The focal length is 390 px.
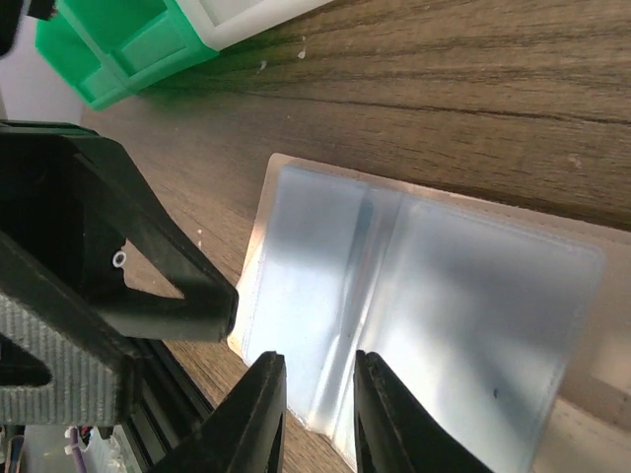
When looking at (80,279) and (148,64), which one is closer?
(80,279)

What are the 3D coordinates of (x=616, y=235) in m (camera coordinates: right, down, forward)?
(0.073, 0.000, 0.091)

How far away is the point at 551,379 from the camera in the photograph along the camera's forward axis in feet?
0.313

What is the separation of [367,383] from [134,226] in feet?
0.254

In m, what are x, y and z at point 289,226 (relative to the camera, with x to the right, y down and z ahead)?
(-0.011, -0.005, 0.170)

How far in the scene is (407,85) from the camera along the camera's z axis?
14.1cm

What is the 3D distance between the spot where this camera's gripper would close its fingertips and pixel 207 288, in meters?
0.037

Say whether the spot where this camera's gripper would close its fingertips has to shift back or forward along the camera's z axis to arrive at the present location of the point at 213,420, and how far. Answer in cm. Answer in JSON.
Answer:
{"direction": "back", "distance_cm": 3.4}

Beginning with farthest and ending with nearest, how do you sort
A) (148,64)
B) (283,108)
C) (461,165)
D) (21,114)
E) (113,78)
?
(21,114) > (113,78) > (148,64) > (283,108) > (461,165)

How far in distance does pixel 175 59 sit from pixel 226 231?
101 millimetres

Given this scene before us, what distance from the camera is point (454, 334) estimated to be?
11.2cm

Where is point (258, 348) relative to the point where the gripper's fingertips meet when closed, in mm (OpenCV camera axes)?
(-28, 19, 87)

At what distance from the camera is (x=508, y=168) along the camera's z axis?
0.113 meters

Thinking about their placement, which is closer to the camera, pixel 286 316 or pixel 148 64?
pixel 286 316

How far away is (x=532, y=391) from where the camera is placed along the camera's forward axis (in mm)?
98

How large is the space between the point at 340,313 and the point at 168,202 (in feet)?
0.654

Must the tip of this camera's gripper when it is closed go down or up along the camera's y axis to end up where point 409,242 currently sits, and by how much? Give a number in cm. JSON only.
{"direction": "up", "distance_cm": 3.2}

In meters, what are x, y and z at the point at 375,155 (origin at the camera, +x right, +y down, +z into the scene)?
(0.024, -0.032, 0.150)

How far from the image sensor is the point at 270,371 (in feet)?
0.266

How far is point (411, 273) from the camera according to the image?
125 millimetres

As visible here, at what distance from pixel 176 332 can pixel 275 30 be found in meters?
0.169

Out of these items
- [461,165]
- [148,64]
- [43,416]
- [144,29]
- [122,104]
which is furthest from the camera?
[122,104]

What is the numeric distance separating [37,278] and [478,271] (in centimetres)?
10.7

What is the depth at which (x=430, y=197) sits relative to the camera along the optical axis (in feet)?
0.414

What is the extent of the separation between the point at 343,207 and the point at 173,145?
19.8 centimetres

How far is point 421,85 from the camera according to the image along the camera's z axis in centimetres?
13.7

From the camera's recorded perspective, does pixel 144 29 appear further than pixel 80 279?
Yes
